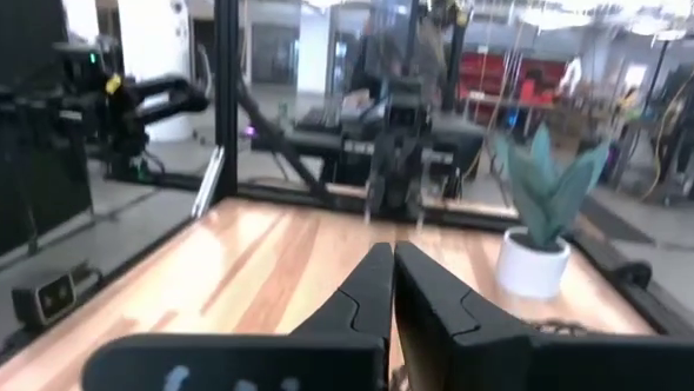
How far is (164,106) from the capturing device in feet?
3.04

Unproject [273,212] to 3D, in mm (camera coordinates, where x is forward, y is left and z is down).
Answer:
(786, 150, 35)

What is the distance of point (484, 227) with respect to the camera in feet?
2.58

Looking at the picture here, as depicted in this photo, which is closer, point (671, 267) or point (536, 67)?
point (671, 267)

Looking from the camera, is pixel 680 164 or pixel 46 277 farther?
pixel 680 164

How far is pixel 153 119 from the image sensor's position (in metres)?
0.88

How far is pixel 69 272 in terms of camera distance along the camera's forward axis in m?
0.44

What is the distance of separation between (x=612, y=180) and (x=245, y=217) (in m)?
5.36

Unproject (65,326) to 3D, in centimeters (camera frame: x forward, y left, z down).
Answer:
(42.3, 31.0, 14.5)

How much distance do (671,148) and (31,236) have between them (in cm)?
600.5

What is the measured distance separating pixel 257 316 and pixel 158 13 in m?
4.72

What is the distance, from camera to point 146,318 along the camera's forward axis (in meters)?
0.45

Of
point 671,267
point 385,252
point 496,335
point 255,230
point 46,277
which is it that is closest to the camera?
point 496,335

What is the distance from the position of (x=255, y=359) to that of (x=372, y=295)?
3.9cm

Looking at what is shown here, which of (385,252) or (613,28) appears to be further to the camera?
(613,28)

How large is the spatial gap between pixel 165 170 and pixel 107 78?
229mm

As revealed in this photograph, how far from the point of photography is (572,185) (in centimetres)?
52.1

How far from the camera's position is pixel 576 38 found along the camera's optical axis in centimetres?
462.3

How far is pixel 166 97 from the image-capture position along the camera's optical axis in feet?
3.11

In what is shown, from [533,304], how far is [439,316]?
1.821ft

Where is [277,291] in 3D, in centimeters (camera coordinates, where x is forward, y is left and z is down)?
(52.1, 9.5, 13.1)

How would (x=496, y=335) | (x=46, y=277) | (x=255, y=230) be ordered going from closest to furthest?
(x=496, y=335)
(x=46, y=277)
(x=255, y=230)

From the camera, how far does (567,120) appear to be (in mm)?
4824
